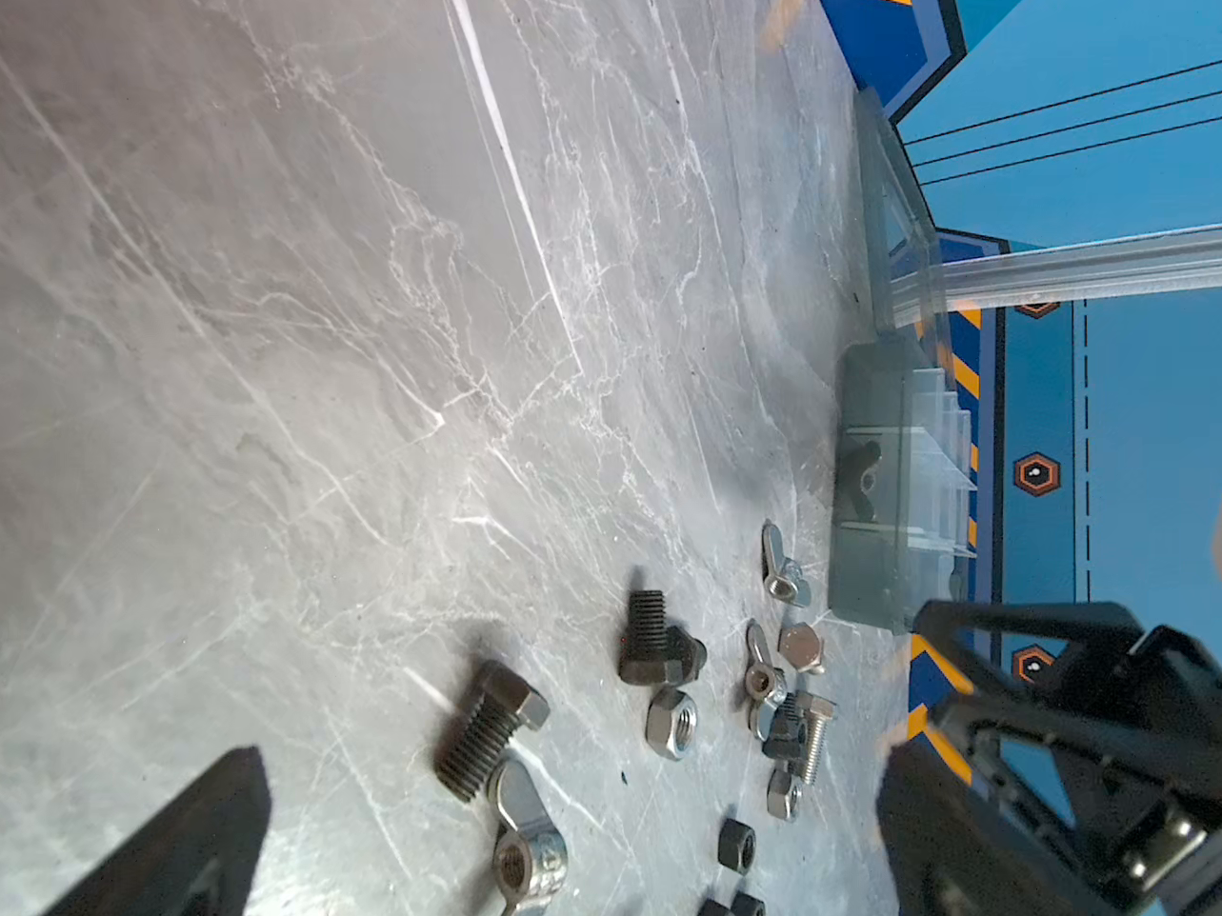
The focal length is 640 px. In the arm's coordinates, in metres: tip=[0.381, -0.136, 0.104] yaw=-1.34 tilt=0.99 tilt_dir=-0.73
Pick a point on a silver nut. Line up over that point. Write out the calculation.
Silver nut: at (672, 708)
Spot straight below the gripper: (266, 661)
Offset right in the image ≈ 0.169 m
Offset up in the image ≈ -0.059 m
Image right, in the arm's axes = (cos(yaw), sin(yaw)) = (cos(-1.34), sin(-1.34)) = (0.229, -0.973)
Image up, in the arm's axes = (-sin(yaw), cos(yaw)) = (0.973, 0.229)
Move = offset right * image right + offset up * image up = 0.169 * (0.229, -0.973) + (-0.059) * (0.973, 0.229) = (-0.019, -0.178) m
Target = tip + move = (0.381, -0.136) + (-0.019, -0.178) = (0.362, -0.314) m
Distance to move = sqrt((-0.019)^2 + (-0.178)^2) = 0.179 m
Lined up before the move (within 0.02 m)? 0.179 >= 0.02, so no
